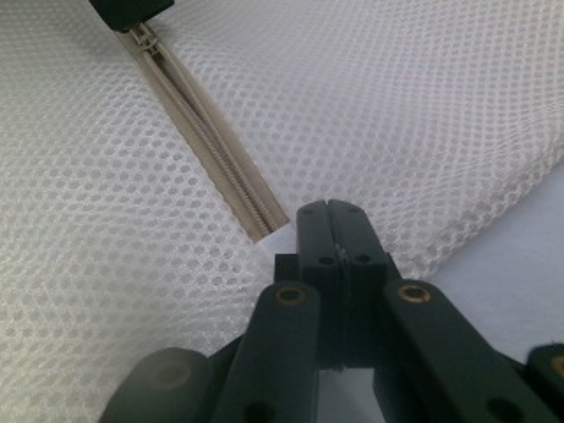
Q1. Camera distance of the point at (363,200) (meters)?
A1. 0.11 m

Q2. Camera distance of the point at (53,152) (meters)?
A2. 0.12 m

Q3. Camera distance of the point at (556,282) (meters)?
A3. 0.12 m

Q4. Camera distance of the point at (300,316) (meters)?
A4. 0.06 m

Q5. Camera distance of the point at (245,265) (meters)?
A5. 0.10 m

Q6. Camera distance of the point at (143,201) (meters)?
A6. 0.11 m

